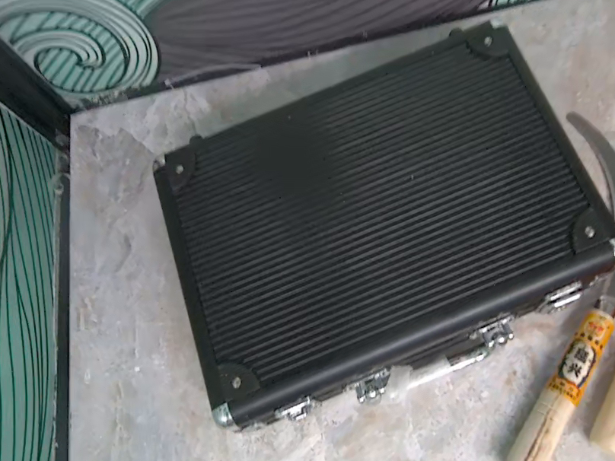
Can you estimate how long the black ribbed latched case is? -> 291 mm
